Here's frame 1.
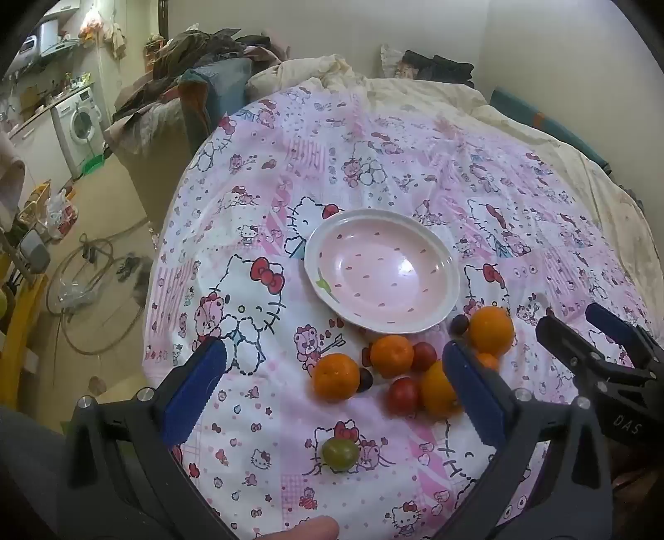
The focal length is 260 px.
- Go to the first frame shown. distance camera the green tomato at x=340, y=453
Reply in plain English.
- Measured from the camera, the green tomato at x=340, y=453 is 0.167 m away.
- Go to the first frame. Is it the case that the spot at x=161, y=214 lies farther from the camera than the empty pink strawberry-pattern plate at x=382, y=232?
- yes
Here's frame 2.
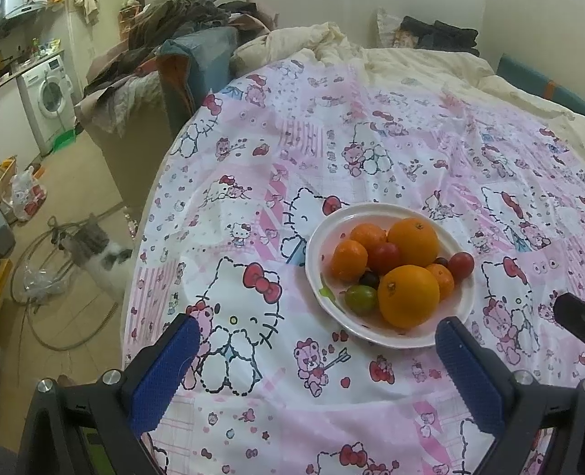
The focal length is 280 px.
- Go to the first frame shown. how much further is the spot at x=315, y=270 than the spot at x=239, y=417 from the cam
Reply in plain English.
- The additional distance from the camera to the spot at x=315, y=270, beyond the spot at x=239, y=417, is 0.112 m.
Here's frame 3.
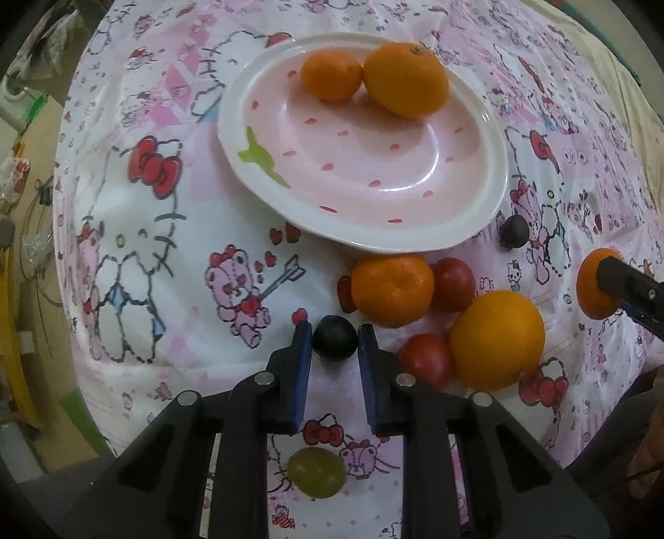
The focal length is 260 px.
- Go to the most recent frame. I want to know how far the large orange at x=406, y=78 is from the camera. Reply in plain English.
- The distance from the camera to the large orange at x=406, y=78 is 0.125 m.
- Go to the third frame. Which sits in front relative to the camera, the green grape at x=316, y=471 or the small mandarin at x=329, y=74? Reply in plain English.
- Comparing how far the green grape at x=316, y=471 and the small mandarin at x=329, y=74 are from the camera, the nearer is the green grape.
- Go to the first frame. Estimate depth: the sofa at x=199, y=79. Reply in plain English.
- From where the picture was taken, the sofa at x=199, y=79 is about 0.318 m away.
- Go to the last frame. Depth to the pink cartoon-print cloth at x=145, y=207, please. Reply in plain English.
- The pink cartoon-print cloth at x=145, y=207 appears at a camera distance of 0.112 m.
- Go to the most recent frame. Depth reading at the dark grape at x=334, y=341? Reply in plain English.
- The picture puts the dark grape at x=334, y=341 at a depth of 0.119 m.
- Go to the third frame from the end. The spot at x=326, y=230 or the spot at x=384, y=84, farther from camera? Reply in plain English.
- When the spot at x=326, y=230 and the spot at x=384, y=84 are compared by camera distance, the farther is the spot at x=384, y=84.
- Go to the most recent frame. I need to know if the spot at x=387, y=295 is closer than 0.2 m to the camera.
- yes
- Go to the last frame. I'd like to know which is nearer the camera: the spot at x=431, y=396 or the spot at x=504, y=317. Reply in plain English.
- When the spot at x=431, y=396 and the spot at x=504, y=317 are compared by distance to the camera, the closer is the spot at x=431, y=396.
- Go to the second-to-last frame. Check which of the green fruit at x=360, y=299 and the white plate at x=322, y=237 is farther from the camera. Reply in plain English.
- Between the green fruit at x=360, y=299 and the white plate at x=322, y=237, the object deeper in the scene is the white plate.
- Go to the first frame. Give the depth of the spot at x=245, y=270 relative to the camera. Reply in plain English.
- The spot at x=245, y=270 sits 0.277 m from the camera.
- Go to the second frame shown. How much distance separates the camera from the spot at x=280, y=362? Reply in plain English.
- The distance from the camera to the spot at x=280, y=362 is 0.227 m.
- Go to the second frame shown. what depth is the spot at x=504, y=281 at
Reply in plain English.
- The picture puts the spot at x=504, y=281 at a depth of 0.275 m.
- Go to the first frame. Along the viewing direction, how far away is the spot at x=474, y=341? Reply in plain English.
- The camera sees the spot at x=474, y=341 at a depth of 0.252 m.
